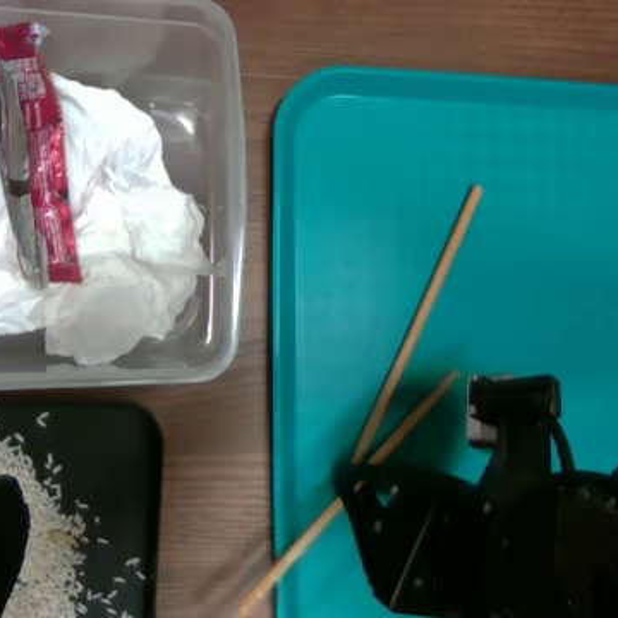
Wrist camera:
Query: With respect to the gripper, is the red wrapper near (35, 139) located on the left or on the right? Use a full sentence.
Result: From the hand's current position, the red wrapper near (35, 139) is to the left.
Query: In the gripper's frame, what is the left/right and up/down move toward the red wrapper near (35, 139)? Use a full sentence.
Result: The alignment correction needed for the red wrapper near (35, 139) in the end effector's frame is 126 millimetres left and 28 millimetres up.
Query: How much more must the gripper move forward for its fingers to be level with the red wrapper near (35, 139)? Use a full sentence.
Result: The approach-axis offset between the TCP and the red wrapper near (35, 139) is 208 millimetres.
